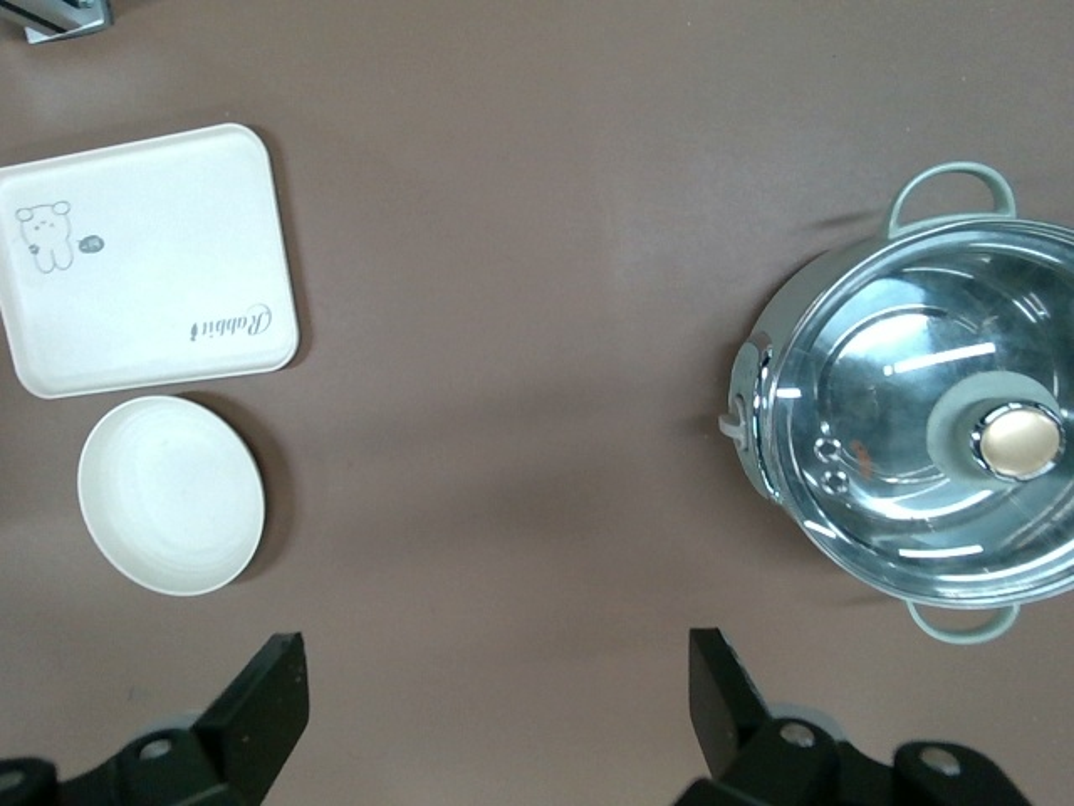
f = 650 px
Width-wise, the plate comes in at 0.20 meters.
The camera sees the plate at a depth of 0.64 meters.
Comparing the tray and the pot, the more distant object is the tray.
